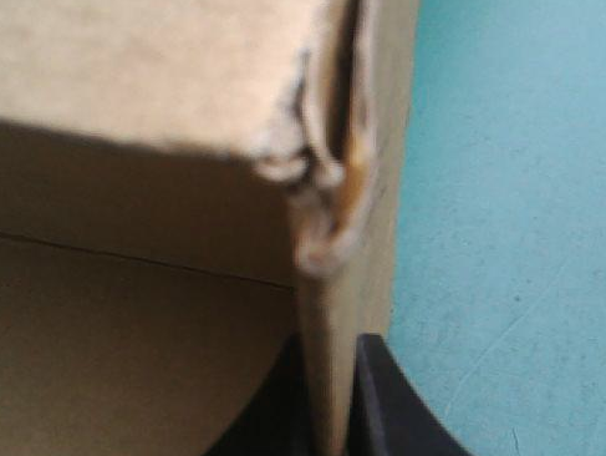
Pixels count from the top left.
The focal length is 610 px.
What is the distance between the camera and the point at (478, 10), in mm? about 327 mm
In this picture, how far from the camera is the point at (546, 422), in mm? about 221 mm
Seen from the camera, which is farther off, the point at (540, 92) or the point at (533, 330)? the point at (540, 92)
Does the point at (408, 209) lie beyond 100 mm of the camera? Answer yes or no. yes
